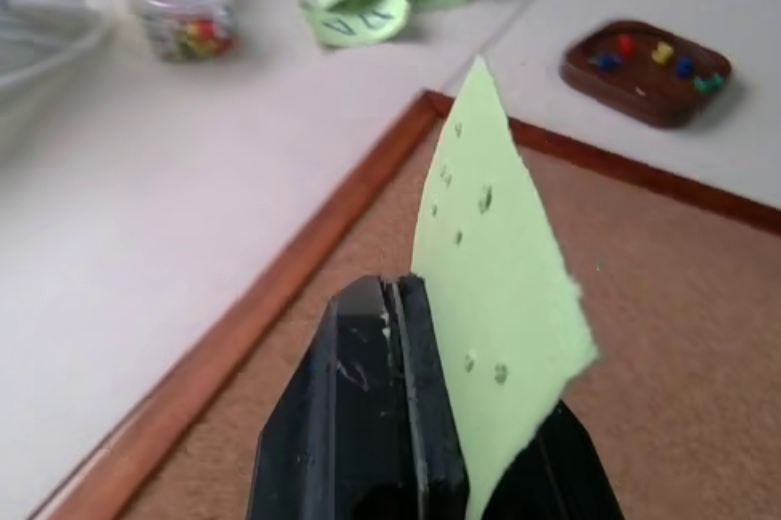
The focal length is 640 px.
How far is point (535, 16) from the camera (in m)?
0.421
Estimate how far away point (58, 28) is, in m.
0.382
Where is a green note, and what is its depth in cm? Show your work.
Location: (375, 16)
Edges: (313, 29), (410, 8)
Apparent size = √((410 − 313)² + (29 − 8)²) = 99 px
True size ≈ 6.5 cm
Depth = focal length × true size / apparent size = 640 × 6.5 / 99 = 42.0 cm
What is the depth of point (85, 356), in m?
0.246
